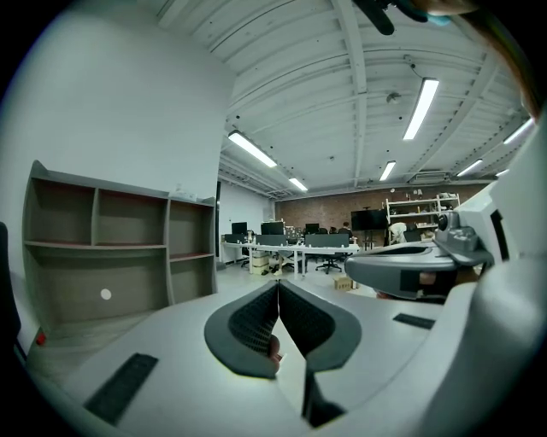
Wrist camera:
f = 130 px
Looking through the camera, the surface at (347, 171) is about 3.56 metres away.
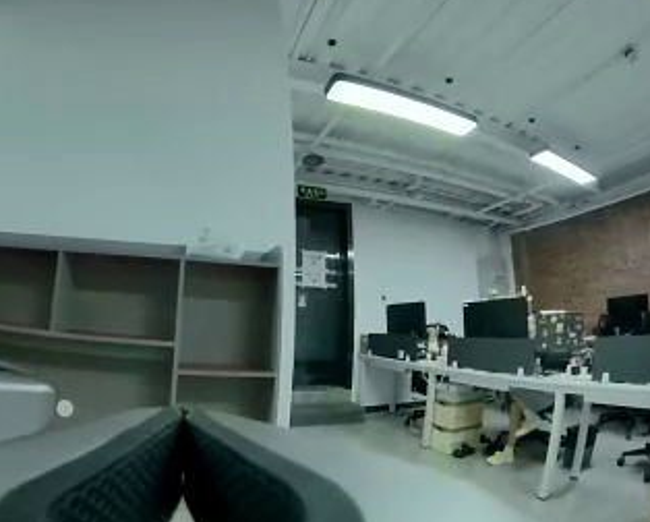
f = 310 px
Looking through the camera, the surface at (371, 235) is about 4.22 metres away.
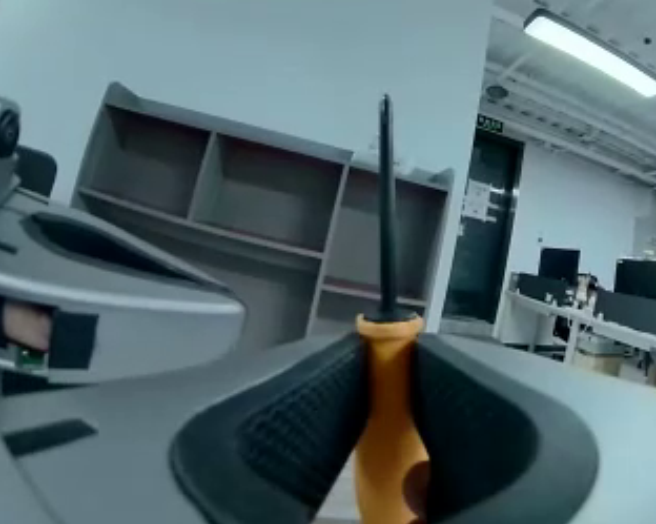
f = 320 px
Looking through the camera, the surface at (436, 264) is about 0.72 metres away.
